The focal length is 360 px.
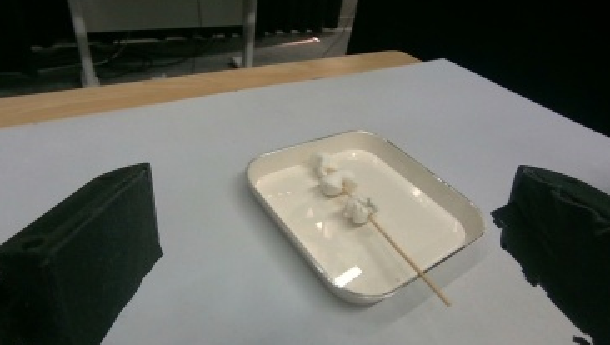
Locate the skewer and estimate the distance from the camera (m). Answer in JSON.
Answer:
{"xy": [392, 245], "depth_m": 0.267}

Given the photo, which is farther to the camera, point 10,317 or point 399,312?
point 399,312

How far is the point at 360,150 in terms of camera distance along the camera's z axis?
35.7cm

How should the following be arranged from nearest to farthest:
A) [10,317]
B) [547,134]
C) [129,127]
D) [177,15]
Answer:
1. [10,317]
2. [129,127]
3. [547,134]
4. [177,15]

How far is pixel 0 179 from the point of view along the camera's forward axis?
0.259 m

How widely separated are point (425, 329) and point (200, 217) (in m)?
0.166

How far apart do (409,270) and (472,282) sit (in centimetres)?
4.6

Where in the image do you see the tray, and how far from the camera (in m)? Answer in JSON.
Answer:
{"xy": [292, 240], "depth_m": 0.241}

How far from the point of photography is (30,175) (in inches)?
10.48

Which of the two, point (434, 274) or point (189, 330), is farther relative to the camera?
point (434, 274)

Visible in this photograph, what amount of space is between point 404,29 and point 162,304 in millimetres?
1223

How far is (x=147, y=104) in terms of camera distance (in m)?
0.400

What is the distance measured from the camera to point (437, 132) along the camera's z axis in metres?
0.418

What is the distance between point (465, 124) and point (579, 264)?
41.0 centimetres

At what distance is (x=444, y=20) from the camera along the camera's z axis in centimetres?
106.3

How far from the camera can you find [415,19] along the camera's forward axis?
116.1 cm

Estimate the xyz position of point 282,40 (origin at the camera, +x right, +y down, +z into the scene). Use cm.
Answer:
(-15.2, -88.3, 240.3)

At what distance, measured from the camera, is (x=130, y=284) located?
0.078 metres

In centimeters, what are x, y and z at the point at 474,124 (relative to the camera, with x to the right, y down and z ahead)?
(20.7, -5.9, 44.7)
